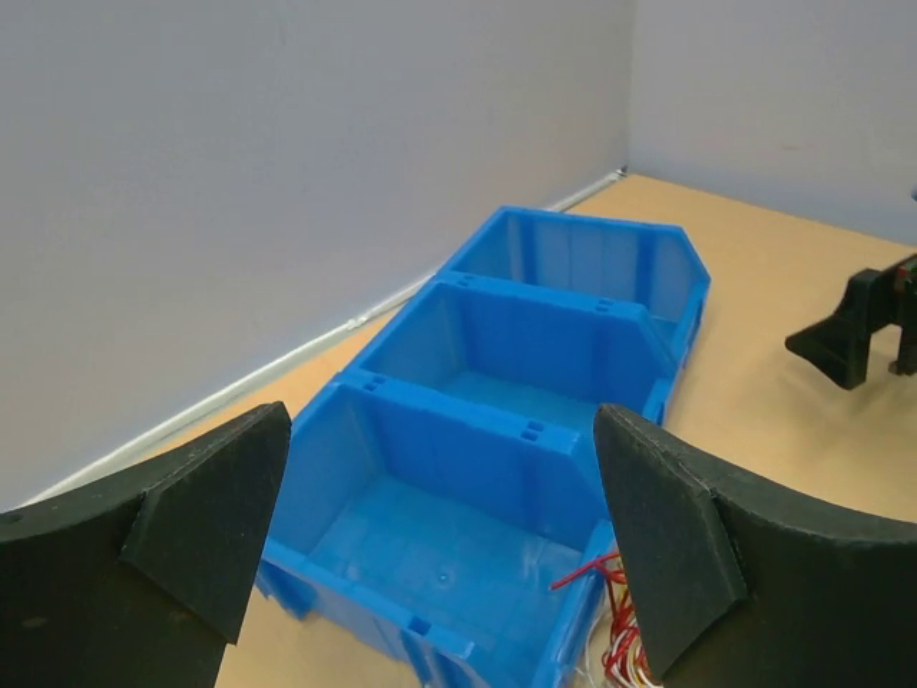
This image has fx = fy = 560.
With the gripper as reference, the blue bin at column 440, row 498 sits to the left.
Looking through the camera, the blue bin at column 440, row 498 is about 19 inches away.
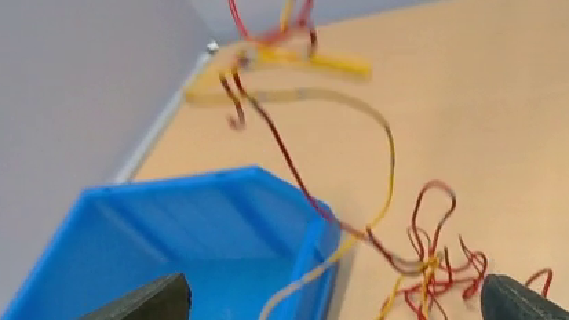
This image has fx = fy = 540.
With the gripper as reference, the blue bin at column 236, row 231 sits to the left.
Looking through the camera, the blue bin at column 236, row 231 is about 19 inches away.
